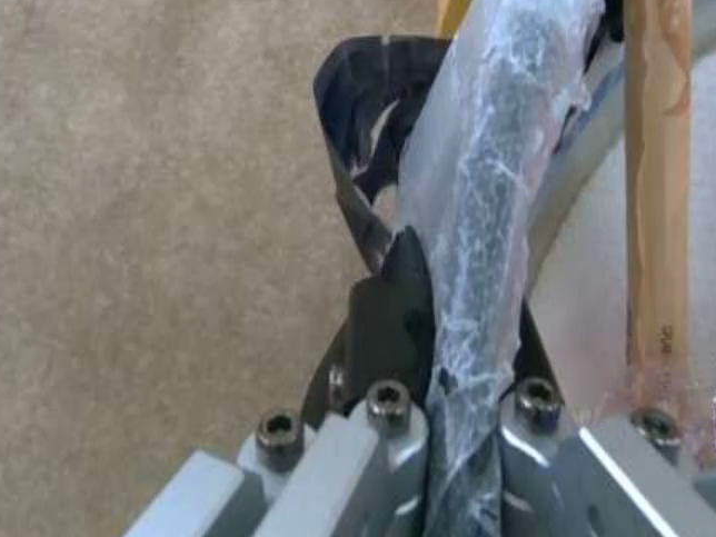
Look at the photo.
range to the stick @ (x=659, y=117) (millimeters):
111
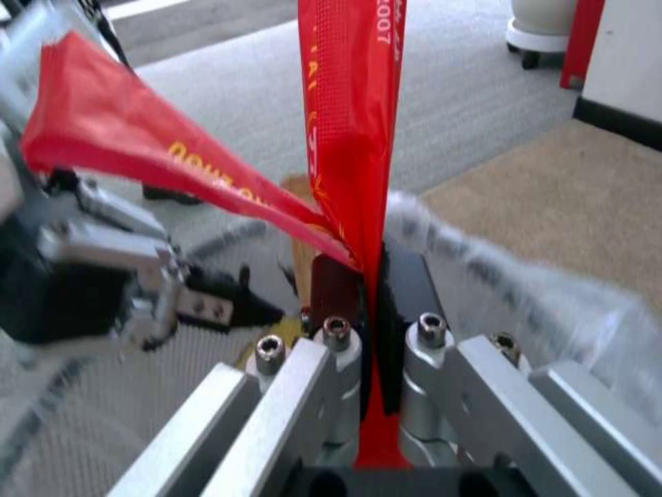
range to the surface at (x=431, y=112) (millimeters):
1206
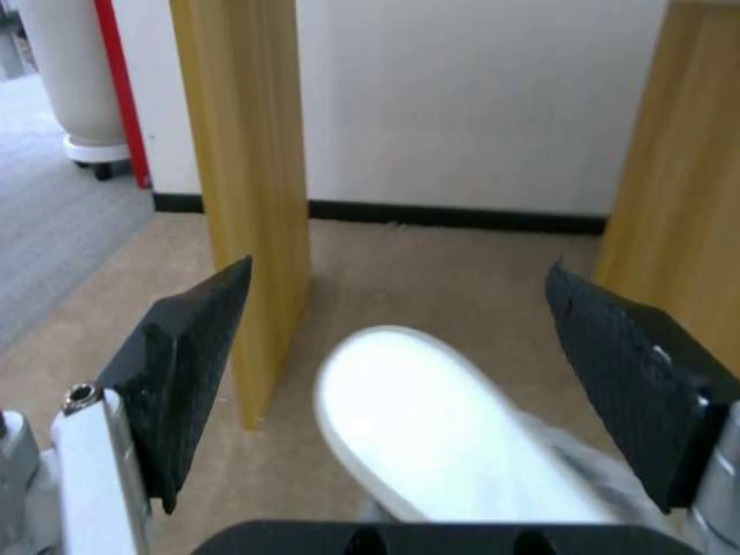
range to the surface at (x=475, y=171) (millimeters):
1102
